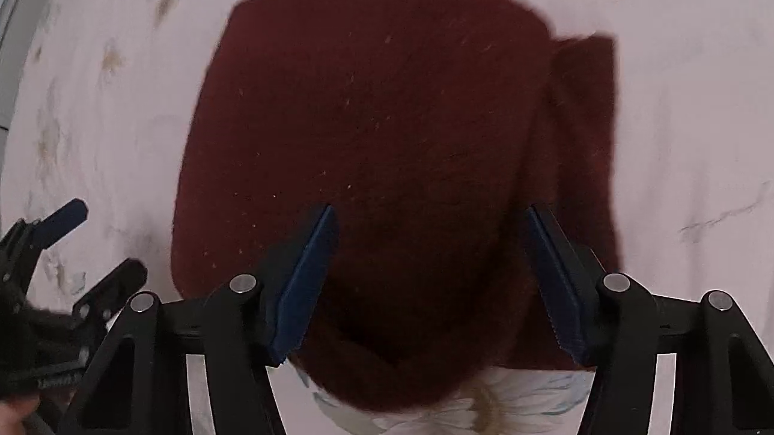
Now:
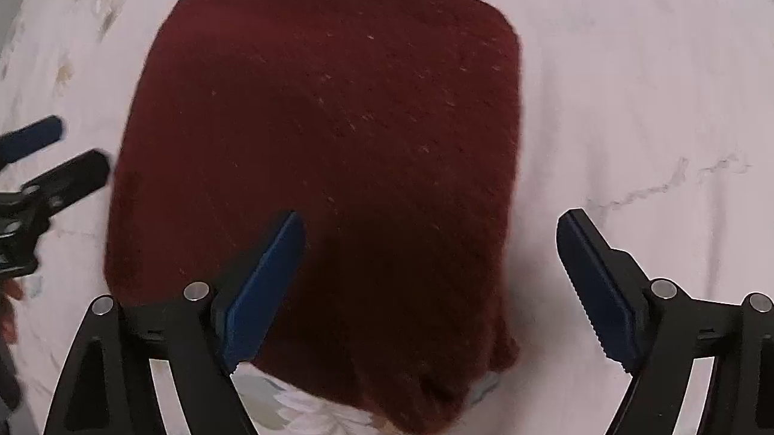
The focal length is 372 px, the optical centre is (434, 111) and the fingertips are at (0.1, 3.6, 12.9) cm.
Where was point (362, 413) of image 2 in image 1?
[466, 418]
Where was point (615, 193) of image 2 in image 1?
[712, 212]
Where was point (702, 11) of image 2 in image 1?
out of view
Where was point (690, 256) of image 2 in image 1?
[762, 270]
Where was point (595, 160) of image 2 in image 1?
[698, 182]
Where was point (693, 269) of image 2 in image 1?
[763, 282]
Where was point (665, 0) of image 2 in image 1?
[755, 29]
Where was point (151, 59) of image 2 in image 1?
[218, 58]
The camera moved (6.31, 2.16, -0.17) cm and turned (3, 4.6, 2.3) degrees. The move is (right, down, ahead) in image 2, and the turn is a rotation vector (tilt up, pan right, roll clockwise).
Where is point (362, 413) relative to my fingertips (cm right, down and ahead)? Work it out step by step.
Match in image 1: (466, 418)
Lens distortion: too large to triangulate
Estimated depth ≈ 18.2 cm
Right of the camera ≈ -4.7 cm
Down from the camera ≈ 20.0 cm
Offset = (right, down, depth) - fingertips = (-4.7, 20.0, 18.2) - (0.1, 3.6, 12.9) = (-4.8, 16.4, 5.3) cm
Is that point where the fingertips would close? no
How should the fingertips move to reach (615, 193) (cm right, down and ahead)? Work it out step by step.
Match in image 1: (712, 212)
Lens distortion: too large to triangulate
Estimated depth ≈ 20.4 cm
Right of the camera ≈ 11.1 cm
Down from the camera ≈ 5.0 cm
Offset = (right, down, depth) - fingertips = (11.1, 5.0, 20.4) - (0.1, 3.6, 12.9) = (11.0, 1.4, 7.5) cm
Is that point where the fingertips would close? no
